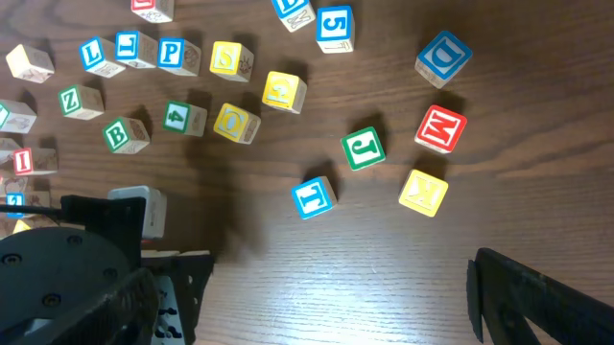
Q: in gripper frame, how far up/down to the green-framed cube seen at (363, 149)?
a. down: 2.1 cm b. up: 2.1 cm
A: a. down: 2.1 cm
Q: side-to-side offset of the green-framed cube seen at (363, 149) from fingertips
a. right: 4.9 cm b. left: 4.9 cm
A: a. right: 4.9 cm
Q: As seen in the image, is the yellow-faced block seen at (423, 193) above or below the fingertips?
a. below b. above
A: b. above
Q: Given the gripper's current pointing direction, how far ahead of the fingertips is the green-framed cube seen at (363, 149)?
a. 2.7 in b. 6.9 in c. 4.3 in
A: b. 6.9 in
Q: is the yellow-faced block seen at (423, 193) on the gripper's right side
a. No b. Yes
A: b. Yes
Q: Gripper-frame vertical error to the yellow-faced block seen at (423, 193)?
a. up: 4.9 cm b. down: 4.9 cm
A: b. down: 4.9 cm
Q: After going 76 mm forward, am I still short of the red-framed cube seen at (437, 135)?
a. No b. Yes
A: b. Yes
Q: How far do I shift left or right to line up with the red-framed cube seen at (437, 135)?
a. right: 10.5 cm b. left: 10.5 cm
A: a. right: 10.5 cm
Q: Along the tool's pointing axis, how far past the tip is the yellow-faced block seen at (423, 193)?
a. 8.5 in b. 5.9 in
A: b. 5.9 in
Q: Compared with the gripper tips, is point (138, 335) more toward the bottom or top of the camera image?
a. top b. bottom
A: b. bottom
